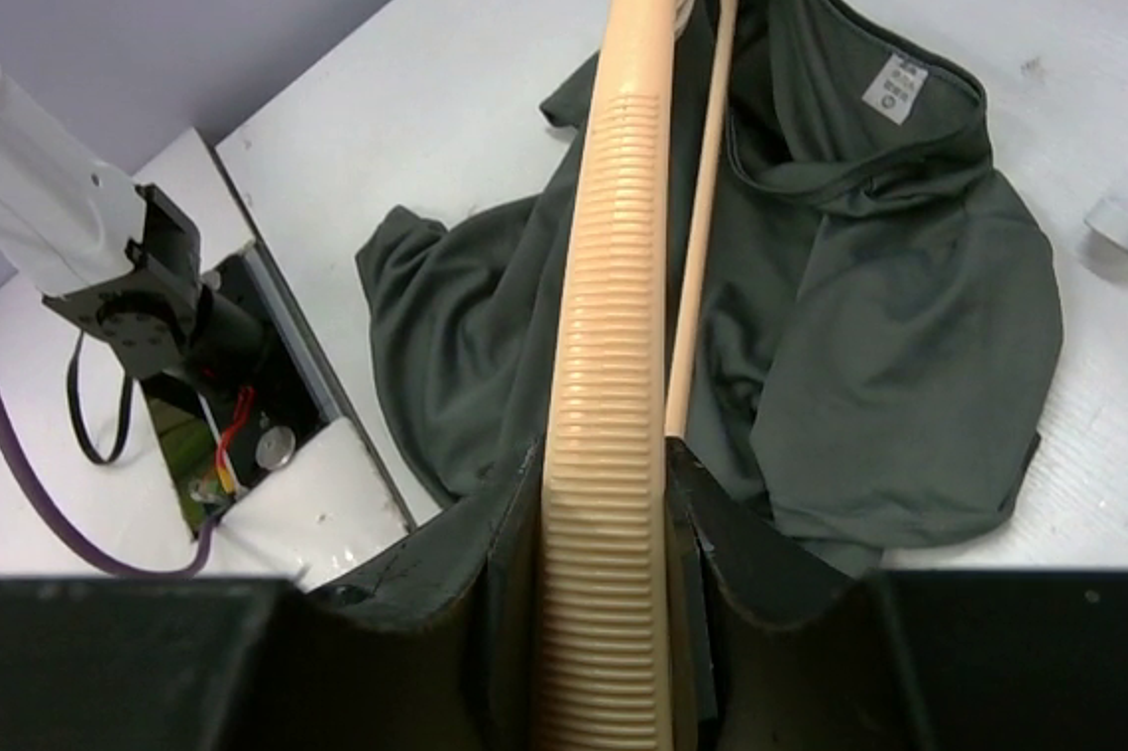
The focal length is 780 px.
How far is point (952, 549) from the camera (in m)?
0.35
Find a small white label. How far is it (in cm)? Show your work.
Location: (895, 88)
Edge pixels: (881, 113), (913, 61)
Apparent size = √((913 - 881)² + (113 - 61)²) = 61 px
Physical size ≈ 3.1 cm
Distance from the camera = focal length · physical size / apparent size = 780 · 3.1 / 61 = 39.6 cm
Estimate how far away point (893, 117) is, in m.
0.42
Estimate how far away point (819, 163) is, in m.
0.43
